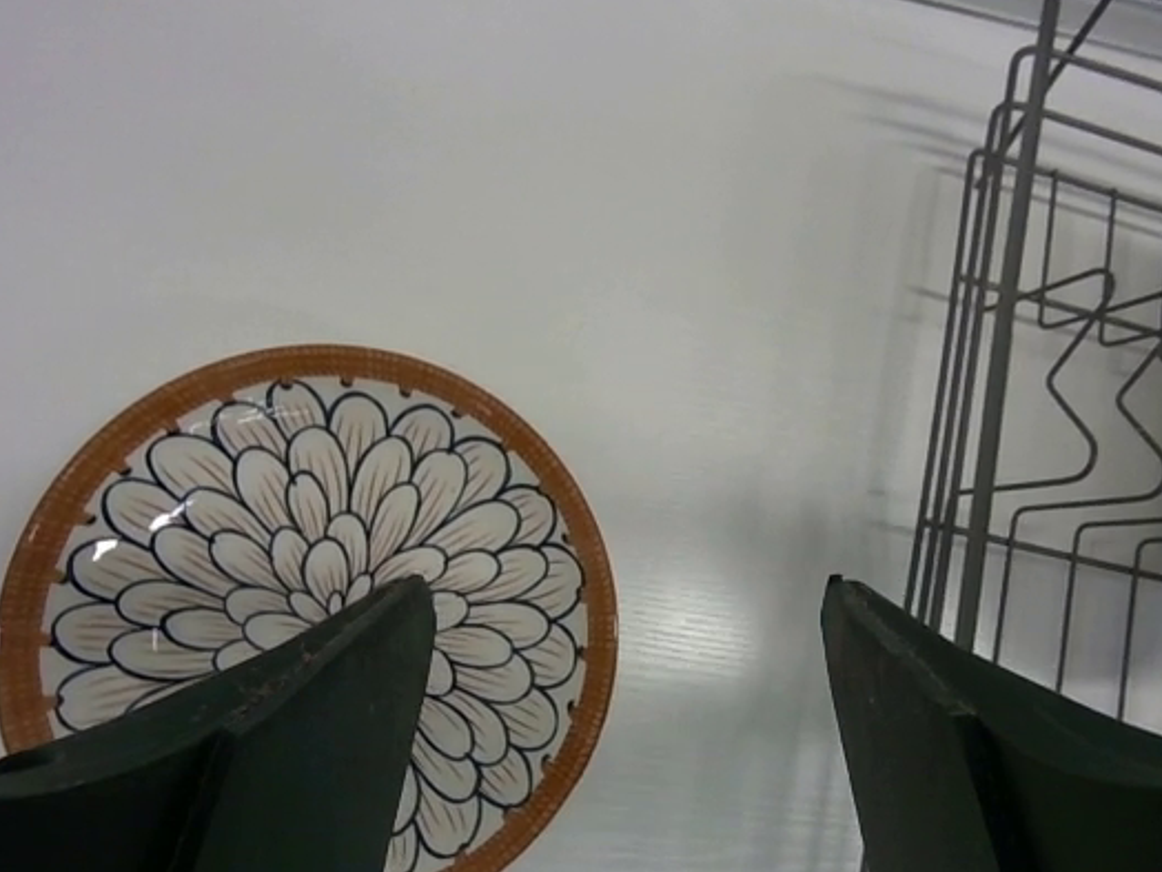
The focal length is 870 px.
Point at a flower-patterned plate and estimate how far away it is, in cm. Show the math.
Pixel: (296, 478)
Opposite edges: (61, 477), (595, 742)
Apparent size = sqrt((595 - 61)^2 + (742 - 477)^2) = 596 px
Physical size ≈ 21.0 cm
Distance from the camera = focal length * physical size / apparent size = 870 * 21.0 / 596 = 30.7 cm
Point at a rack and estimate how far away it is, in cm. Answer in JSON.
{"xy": [1109, 296], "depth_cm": 40.9}
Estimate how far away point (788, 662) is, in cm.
35.7
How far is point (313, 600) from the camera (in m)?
0.325
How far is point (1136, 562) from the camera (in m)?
0.392
